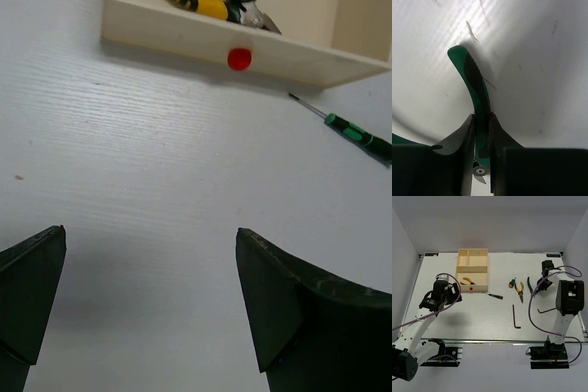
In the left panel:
Input: How far laterally do the gripper fingers have to travel to be aligned with the thin green-handled screwdriver at pixel (362, 141)?
Output: Right 20.9 centimeters
Input: Follow the gripper's pointing line: does it get within 5 centimeters of the cream rectangular open-top tray at pixel (175, 37)?
Output: Yes
Input: How much more forward travel do the fingers need to be level with the cream rectangular open-top tray at pixel (175, 37)?
Output: 16.7 centimeters
Input: How far forward along the approach axis does the thin green-handled screwdriver at pixel (362, 141) sit relative to the gripper's fingertips?
Output: 16.9 centimeters
